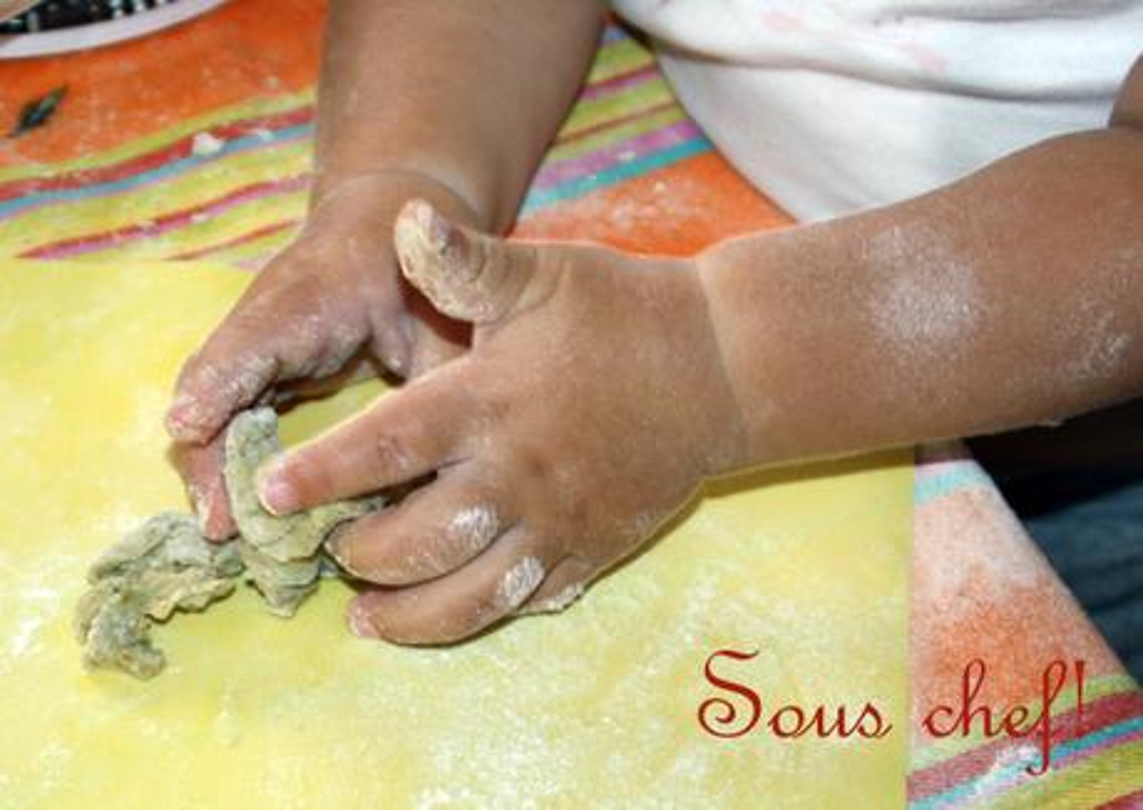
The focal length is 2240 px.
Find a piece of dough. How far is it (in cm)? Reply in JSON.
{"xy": [207, 565], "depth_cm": 47.3}
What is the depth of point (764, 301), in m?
0.470
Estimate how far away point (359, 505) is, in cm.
46.1
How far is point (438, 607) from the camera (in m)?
0.459
